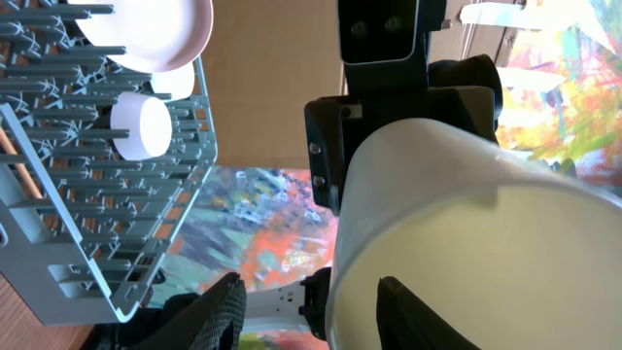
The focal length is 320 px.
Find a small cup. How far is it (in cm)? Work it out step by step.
Position in the image: (139, 115)
Edge pixels: (140, 94), (140, 159)
Apparent size = 159 - 94 = 65 px
Physical size ~ 10.2 cm
Distance = focal length * physical size / apparent size = 320 * 10.2 / 65 = 50.2 cm
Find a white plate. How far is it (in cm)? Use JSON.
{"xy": [160, 27], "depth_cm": 47.6}
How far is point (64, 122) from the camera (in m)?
0.407
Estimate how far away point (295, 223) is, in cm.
112.0
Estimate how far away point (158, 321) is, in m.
0.522
